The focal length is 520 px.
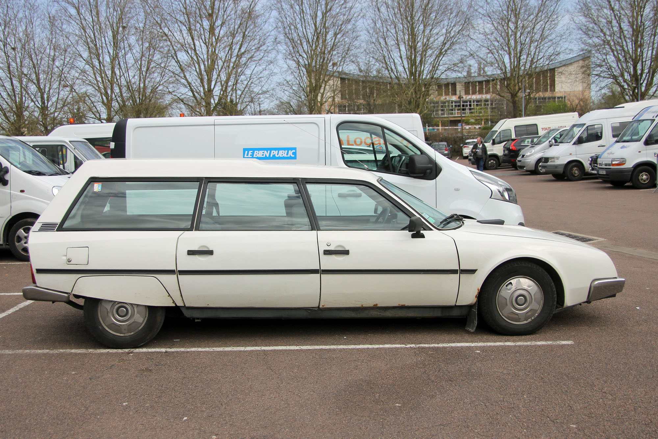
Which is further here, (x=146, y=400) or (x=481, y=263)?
(x=481, y=263)

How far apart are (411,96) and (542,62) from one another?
10612 millimetres

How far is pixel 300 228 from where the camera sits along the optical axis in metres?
4.36

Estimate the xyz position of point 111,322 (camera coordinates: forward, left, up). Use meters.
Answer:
(4.37, 1.81, -0.86)

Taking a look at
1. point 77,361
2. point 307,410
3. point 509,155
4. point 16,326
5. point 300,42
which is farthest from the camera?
point 300,42

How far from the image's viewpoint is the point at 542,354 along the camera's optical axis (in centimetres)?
410

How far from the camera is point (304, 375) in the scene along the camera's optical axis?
3809mm

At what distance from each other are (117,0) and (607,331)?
31.1m

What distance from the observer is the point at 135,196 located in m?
4.41

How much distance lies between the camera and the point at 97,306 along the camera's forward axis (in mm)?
4355

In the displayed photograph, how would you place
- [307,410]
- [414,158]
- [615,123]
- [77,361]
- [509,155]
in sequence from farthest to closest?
1. [509,155]
2. [615,123]
3. [414,158]
4. [77,361]
5. [307,410]

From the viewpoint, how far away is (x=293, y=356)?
4.17 m

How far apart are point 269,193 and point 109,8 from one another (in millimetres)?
29374

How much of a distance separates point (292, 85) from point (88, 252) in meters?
34.2

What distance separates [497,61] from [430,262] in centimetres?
4229

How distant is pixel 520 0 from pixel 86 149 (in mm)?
37209

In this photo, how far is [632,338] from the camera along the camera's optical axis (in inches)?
172

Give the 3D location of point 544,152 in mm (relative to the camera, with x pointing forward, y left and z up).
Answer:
(21938, -9014, 2778)

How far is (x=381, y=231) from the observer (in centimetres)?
439

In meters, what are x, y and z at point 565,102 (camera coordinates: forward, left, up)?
(78.50, -35.36, 17.42)

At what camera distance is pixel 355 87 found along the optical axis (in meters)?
43.1

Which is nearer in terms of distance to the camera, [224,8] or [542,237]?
[542,237]

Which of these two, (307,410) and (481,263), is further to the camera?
(481,263)
